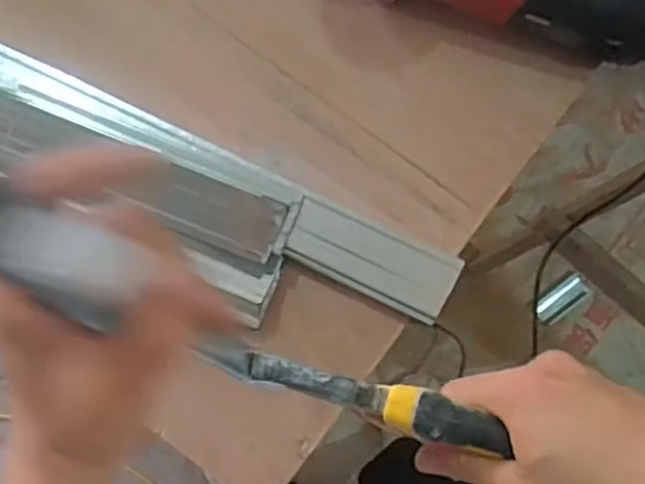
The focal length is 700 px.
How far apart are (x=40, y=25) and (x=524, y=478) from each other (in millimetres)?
493

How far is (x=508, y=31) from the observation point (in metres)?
0.573

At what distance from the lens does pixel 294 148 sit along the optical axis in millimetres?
569

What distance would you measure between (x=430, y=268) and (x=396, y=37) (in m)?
0.183

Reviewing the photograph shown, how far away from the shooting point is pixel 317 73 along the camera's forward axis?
58.0cm

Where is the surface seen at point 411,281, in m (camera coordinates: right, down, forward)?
(0.062, 0.033, 0.543)

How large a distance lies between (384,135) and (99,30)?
0.244 metres

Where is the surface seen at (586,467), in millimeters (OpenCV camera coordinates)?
(111, 99, 313)

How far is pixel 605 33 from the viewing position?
1.798 feet

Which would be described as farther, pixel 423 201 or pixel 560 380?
pixel 423 201

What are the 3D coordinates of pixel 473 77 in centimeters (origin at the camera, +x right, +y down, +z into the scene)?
(10.7, -11.9, 57.7)

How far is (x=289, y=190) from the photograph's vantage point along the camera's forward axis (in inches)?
20.97

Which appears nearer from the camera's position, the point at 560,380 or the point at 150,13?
the point at 560,380

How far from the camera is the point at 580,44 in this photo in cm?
55.4

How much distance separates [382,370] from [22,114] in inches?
35.70

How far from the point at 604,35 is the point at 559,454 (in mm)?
339

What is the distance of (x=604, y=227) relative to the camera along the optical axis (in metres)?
1.325

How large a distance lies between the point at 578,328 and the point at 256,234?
0.936 m

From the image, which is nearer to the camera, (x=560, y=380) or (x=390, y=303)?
(x=560, y=380)

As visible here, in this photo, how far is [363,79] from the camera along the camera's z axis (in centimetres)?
58.0

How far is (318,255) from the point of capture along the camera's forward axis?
54.6 centimetres
